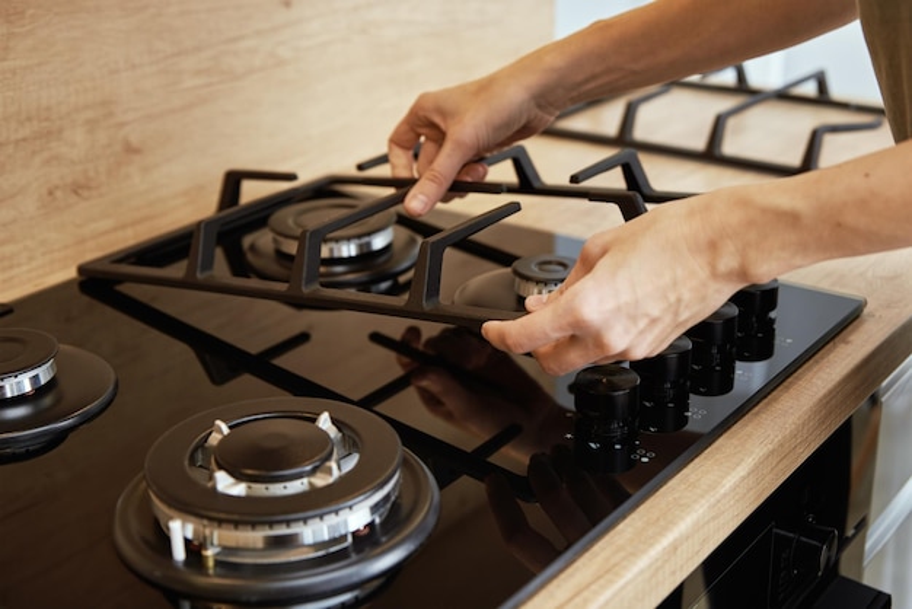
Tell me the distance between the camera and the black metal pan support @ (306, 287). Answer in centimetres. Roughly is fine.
Roughly 107 cm
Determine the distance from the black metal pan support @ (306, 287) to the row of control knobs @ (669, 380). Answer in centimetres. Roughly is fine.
Roughly 23 cm
